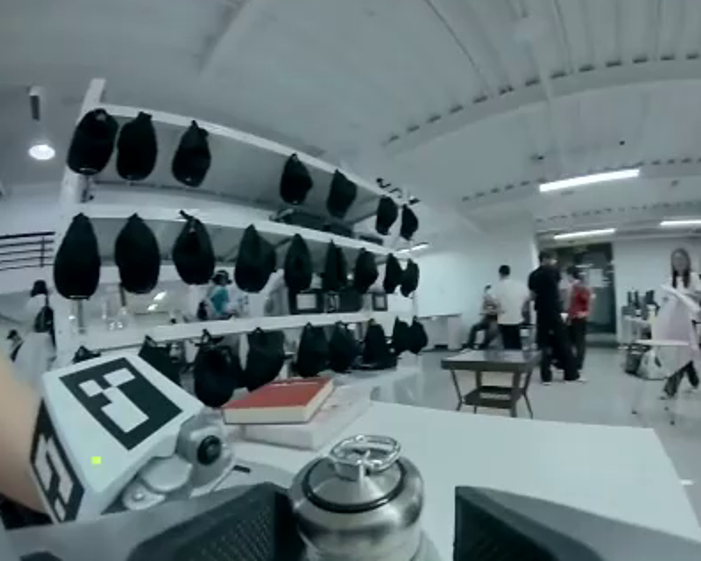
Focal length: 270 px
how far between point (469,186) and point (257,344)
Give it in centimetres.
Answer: About 395.0 centimetres
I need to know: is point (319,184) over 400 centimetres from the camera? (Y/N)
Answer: N
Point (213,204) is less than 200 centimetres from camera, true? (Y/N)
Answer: Y
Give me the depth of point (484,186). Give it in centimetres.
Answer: About 381.4 centimetres
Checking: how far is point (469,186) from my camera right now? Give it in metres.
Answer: About 3.855 metres
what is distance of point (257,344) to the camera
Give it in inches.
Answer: About 37.7 inches
